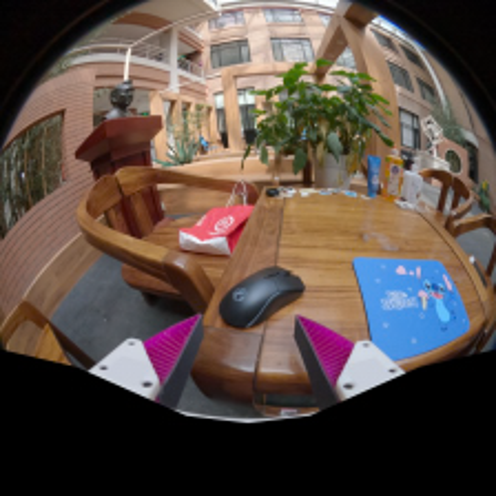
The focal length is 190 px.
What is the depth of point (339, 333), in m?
0.204
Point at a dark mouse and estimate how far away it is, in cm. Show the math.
Position in the image: (260, 295)
Endpoints: (247, 277), (271, 314)
Apparent size = sqrt((271 - 247)^2 + (314 - 277)^2) = 44 px
Real size ≈ 5.8 cm
Depth = focal length * real size / apparent size = 190 * 5.8 / 44 = 25.0 cm
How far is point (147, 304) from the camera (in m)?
0.950
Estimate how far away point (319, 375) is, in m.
0.080
